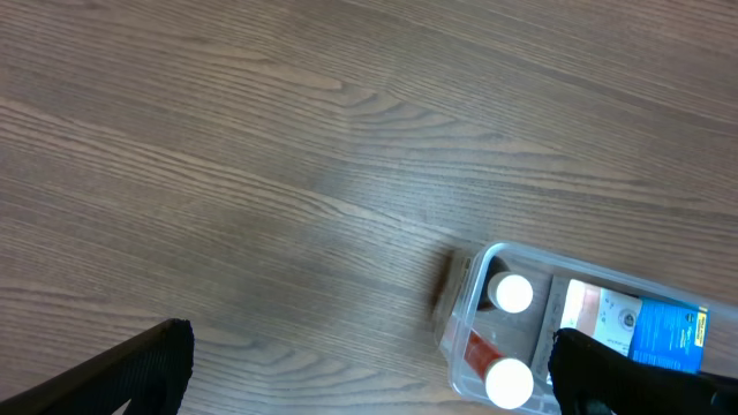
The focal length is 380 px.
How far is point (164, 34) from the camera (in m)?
0.385
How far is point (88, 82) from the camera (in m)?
0.375
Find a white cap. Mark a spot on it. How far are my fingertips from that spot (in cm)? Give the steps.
Where the fingertips would meet: pixel (367, 341), depth ≈ 9.5 cm
White cap: pixel (509, 379), depth ≈ 26.3 cm
Forward = object depth - fingertip depth = 26.3 - 9.5 = 16.8 cm
Right of the fingertips ≈ 9.9 cm
Down from the fingertips ≈ 8.7 cm
Total distance = sqrt(forward^2 + right^2 + down^2) = sqrt(16.8^2 + 9.9^2 + 8.7^2) = 21.4 cm
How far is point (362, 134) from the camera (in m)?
0.401
